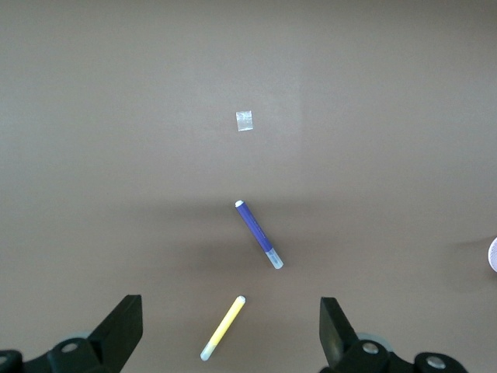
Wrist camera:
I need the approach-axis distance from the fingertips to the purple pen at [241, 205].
331 mm.
